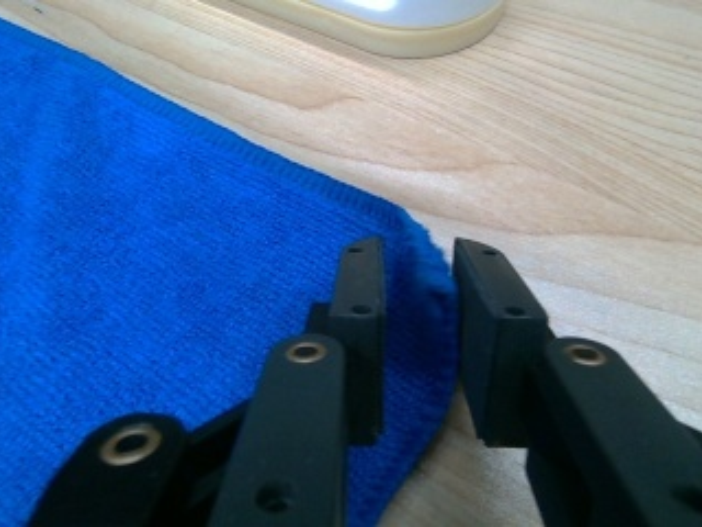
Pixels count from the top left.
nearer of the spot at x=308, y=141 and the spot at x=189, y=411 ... The spot at x=189, y=411.
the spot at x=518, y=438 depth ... 7.8 centimetres.
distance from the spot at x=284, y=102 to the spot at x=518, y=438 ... 12.3 centimetres.
